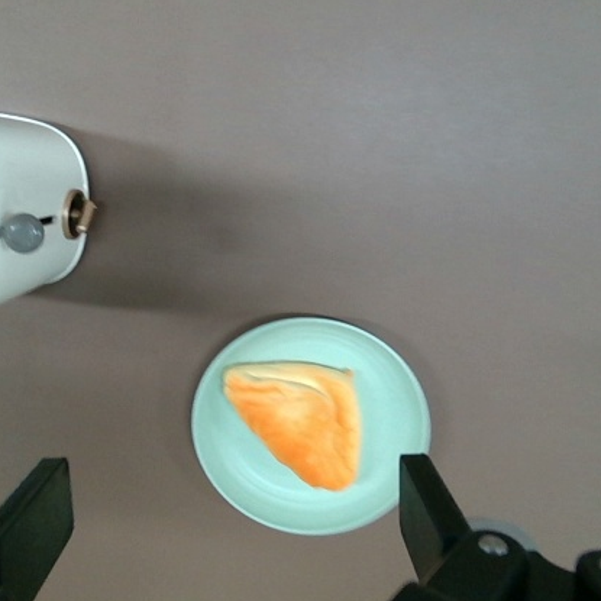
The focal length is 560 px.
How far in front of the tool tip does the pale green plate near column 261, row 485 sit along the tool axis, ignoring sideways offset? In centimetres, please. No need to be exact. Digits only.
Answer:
32
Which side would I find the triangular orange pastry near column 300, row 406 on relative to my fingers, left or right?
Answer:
right
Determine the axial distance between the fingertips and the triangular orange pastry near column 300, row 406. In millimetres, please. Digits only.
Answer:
281
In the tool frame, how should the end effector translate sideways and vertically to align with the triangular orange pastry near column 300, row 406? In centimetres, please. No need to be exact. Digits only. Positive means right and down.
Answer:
(3, 10)
